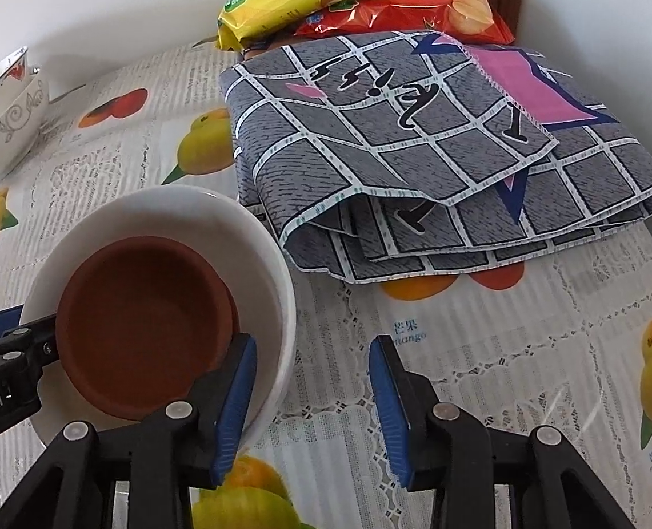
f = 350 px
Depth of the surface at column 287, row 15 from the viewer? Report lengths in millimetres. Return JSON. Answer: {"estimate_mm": 257}
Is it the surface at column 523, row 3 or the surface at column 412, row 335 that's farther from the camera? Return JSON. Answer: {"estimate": "surface at column 523, row 3"}
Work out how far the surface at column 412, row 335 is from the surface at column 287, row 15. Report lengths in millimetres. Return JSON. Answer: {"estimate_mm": 284}
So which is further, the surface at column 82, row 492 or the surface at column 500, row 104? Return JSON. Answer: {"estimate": "surface at column 500, row 104"}
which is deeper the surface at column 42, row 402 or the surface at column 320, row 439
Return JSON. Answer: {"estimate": "surface at column 320, row 439"}
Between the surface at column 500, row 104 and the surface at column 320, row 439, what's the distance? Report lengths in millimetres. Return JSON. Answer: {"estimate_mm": 216}
